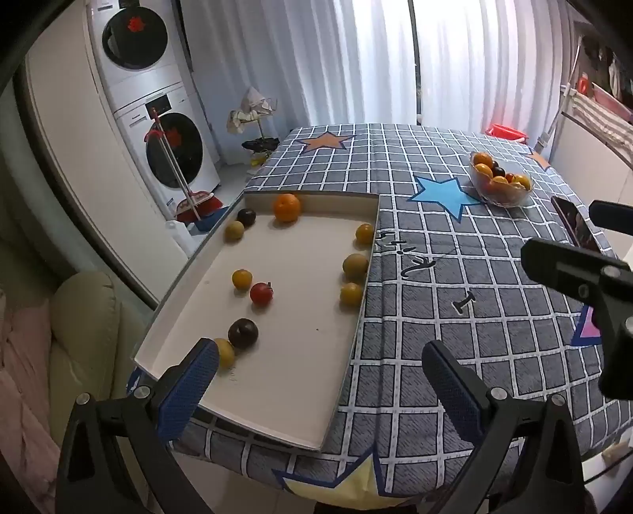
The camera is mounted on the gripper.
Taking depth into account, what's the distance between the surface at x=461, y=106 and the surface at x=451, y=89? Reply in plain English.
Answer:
The direct distance between the surface at x=461, y=106 and the surface at x=451, y=89 works out to 14.2 cm.
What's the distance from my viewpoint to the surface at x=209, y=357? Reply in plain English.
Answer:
The camera sees the surface at x=209, y=357 at a depth of 9.7 cm.
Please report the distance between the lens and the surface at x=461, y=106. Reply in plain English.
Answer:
From the look of it, the surface at x=461, y=106 is 114.2 cm from the camera.
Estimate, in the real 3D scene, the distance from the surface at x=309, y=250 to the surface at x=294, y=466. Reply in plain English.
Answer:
The direct distance between the surface at x=309, y=250 and the surface at x=294, y=466 works out to 23.1 cm.
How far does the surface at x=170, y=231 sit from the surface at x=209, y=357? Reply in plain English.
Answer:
The segment joining the surface at x=209, y=357 and the surface at x=170, y=231 has a length of 122.6 cm.
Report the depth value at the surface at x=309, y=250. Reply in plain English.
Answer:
The z-distance from the camera to the surface at x=309, y=250 is 29.4 cm.
